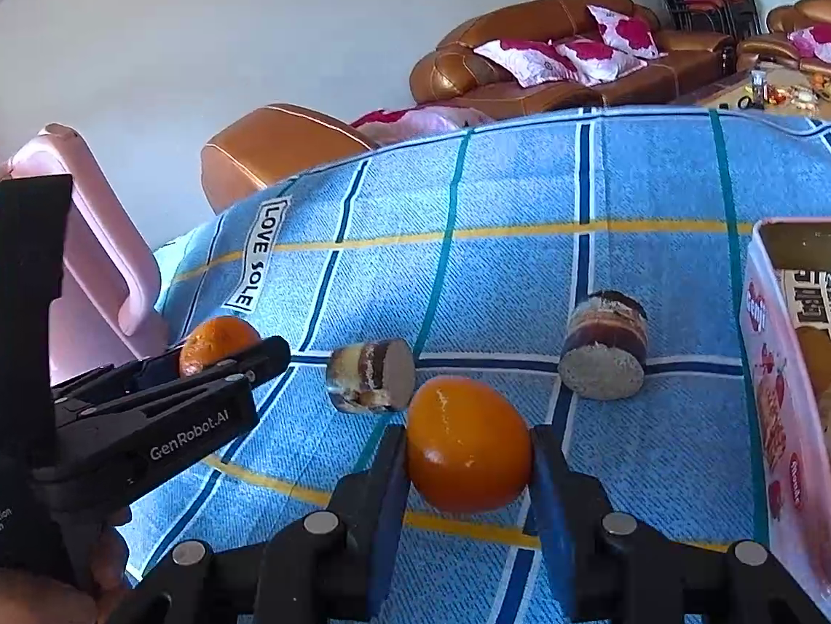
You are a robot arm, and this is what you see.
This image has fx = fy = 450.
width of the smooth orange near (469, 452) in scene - 0.030 meters
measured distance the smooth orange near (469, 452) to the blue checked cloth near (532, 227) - 0.163 meters
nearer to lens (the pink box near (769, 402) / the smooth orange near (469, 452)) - the smooth orange
